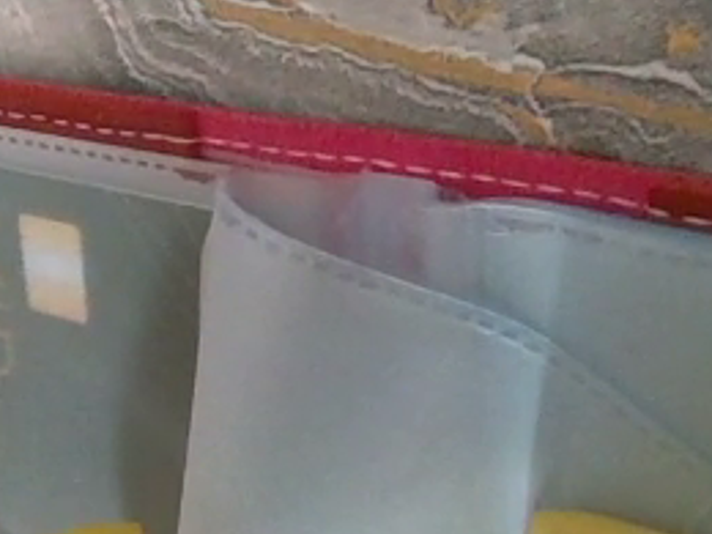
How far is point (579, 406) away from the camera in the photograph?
0.309 ft

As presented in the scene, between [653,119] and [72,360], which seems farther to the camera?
[72,360]

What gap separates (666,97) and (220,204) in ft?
0.144

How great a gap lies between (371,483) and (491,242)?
0.090 ft

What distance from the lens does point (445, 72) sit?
3.52 inches

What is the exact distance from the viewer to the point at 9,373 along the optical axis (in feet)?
0.439

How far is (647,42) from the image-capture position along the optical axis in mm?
80

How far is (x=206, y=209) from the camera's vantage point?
0.349ft

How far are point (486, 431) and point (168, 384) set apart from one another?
39 mm

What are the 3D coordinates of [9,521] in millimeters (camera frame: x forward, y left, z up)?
(146, 47, -34)

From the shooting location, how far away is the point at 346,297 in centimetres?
9.7

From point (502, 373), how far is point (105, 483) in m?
0.059

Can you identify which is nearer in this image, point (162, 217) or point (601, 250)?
point (601, 250)

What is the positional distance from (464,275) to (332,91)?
0.020 meters

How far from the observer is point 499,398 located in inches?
3.81

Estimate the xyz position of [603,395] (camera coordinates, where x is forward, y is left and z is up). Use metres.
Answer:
(0.093, -0.021, -0.011)

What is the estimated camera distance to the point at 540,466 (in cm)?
9.8

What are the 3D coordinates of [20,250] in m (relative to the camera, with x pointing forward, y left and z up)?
(0.124, 0.039, 0.002)

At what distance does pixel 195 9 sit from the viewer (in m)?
0.100

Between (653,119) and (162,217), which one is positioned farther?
(162,217)
